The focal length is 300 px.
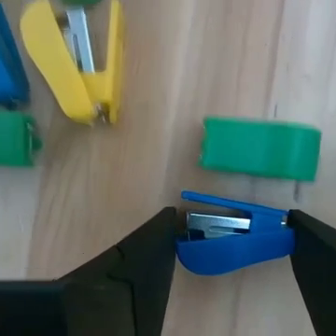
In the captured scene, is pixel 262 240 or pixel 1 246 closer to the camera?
pixel 262 240

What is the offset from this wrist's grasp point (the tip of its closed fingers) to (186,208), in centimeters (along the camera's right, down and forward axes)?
(-1.7, -0.4, 0.5)

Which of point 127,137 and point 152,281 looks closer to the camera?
point 152,281

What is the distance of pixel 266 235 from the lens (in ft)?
0.308

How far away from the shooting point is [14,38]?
0.375 ft

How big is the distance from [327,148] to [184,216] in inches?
2.36

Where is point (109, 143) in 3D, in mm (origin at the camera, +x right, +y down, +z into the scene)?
(-21, -9, 113)

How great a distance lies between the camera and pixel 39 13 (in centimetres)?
9.7

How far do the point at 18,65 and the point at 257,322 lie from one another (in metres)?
0.125

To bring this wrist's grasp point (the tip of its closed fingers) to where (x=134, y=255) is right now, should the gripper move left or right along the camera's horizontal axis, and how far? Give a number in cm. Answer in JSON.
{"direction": "left", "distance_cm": 3.1}

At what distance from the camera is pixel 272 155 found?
0.090 meters

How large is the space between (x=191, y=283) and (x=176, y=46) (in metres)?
0.087

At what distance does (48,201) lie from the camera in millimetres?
114

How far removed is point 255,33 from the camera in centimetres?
11.1

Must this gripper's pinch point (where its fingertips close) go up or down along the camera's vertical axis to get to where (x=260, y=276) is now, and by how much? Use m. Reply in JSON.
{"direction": "down", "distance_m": 0.022}

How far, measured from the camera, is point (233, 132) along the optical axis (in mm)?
94

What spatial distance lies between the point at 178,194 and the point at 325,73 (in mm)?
72

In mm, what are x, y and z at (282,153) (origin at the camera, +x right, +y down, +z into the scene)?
(35, -4, 89)

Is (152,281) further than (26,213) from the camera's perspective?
No

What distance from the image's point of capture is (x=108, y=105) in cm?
10.0

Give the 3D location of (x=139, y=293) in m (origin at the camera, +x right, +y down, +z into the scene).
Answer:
(-0.006, 0.027, 0.067)

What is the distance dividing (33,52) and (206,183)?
69 mm

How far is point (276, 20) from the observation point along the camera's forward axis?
4.36 inches

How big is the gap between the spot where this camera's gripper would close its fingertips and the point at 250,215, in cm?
0.7

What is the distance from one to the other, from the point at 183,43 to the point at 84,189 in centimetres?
6.4
